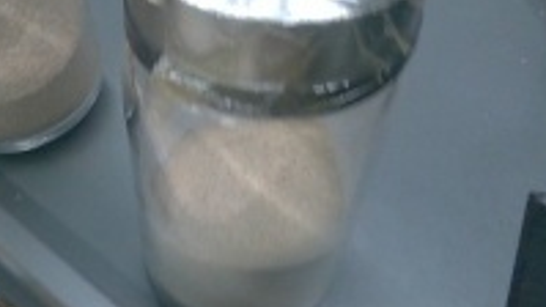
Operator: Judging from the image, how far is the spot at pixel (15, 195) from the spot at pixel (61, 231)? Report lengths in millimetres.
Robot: 22mm
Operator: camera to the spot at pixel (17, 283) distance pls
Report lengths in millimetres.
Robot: 163mm
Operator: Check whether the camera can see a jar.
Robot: Yes
